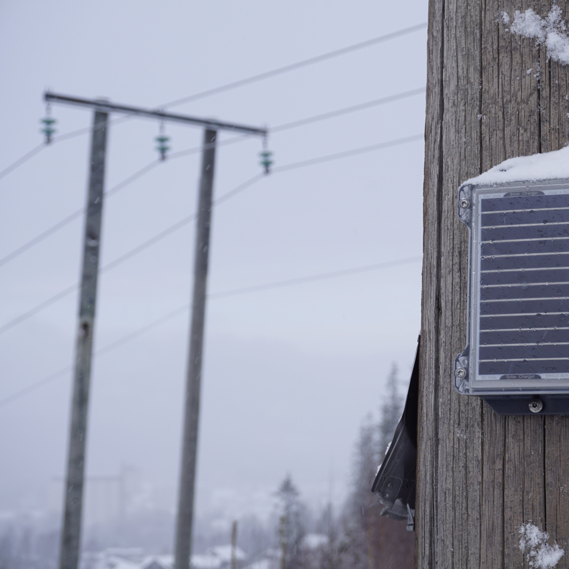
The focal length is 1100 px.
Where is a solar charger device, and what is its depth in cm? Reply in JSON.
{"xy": [532, 295], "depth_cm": 86.0}
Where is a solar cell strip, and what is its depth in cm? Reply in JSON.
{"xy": [525, 202], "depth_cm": 87.7}
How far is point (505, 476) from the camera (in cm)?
87.4
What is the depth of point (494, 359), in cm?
86.5
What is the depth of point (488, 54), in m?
0.925
